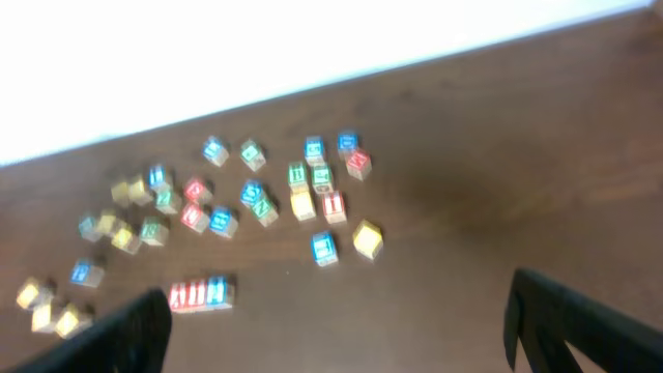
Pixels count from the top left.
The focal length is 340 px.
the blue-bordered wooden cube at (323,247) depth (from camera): 48.1 centimeters
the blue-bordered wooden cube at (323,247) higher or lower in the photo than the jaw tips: higher
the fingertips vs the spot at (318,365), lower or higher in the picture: higher
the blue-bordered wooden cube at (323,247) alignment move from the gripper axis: 0.9 centimeters to the left, 20.9 centimeters down
